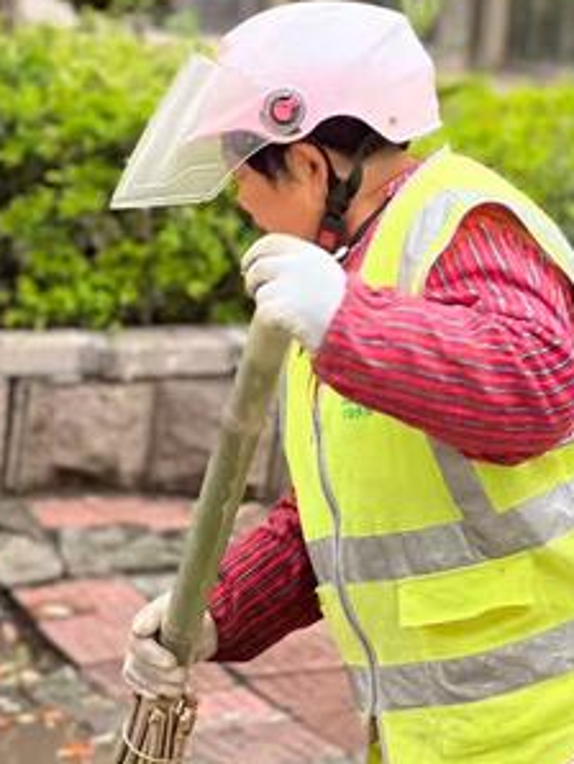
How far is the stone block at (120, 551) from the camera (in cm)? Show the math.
Endpoints: (60, 552), (183, 547)
Real span ≈ 29.0 cm
Span in pixels = √((183 − 60)² + (552 − 547)²) = 123 px
Focal length ≈ 3930 px
Depth = focal length × real span ÷ span in pixels = 3930 × 29.0 ÷ 123 = 926.6 cm
